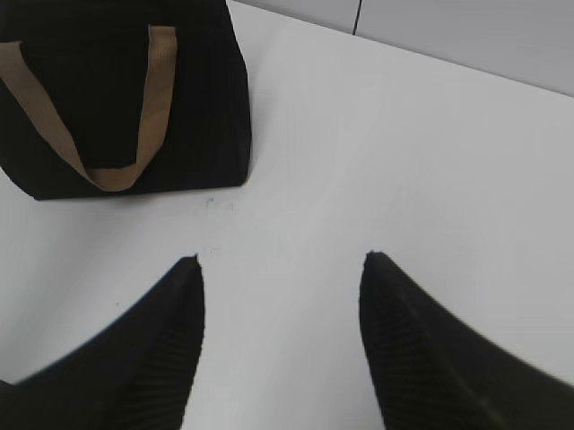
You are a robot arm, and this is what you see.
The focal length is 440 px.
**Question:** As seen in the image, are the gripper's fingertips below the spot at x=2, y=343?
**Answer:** No

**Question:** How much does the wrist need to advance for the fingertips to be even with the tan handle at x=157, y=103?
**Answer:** 31.6 cm

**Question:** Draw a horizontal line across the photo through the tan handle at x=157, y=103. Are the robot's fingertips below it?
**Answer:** Yes

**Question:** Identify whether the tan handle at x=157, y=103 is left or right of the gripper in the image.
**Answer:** Left

